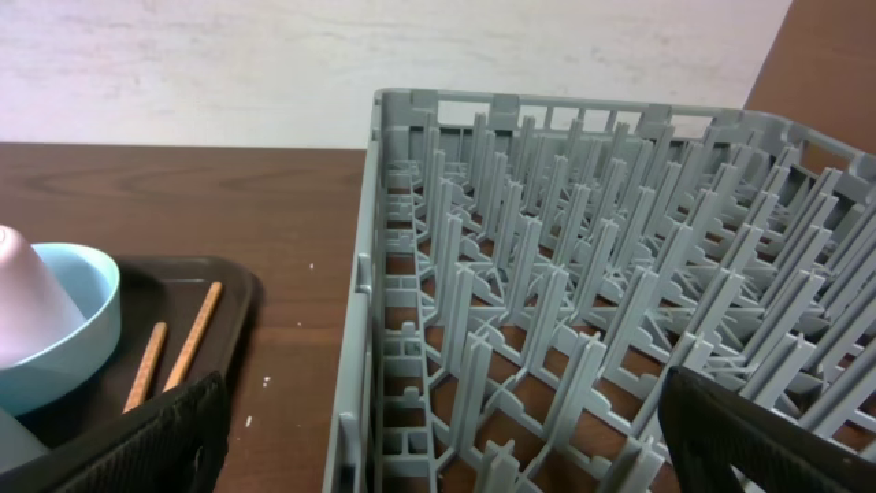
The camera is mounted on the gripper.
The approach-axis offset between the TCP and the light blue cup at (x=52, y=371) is 11 cm.
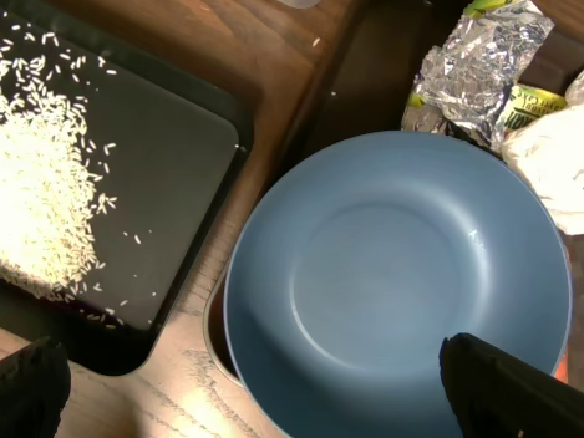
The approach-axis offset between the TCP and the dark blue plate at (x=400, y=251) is 17 cm.
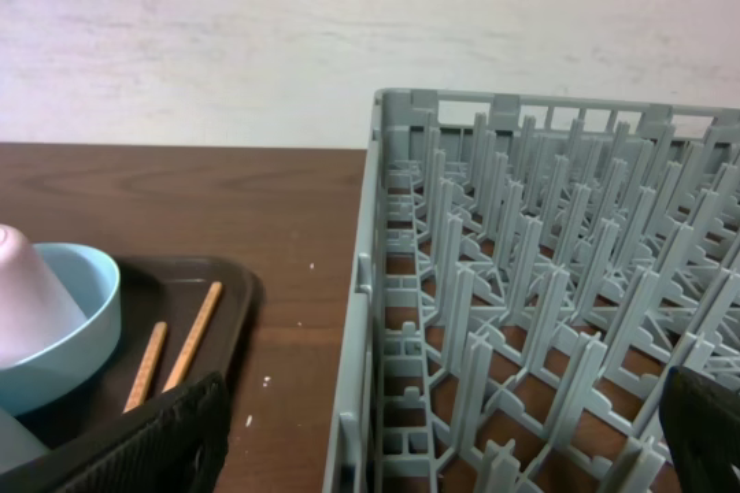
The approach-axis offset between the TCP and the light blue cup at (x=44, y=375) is 11 cm.
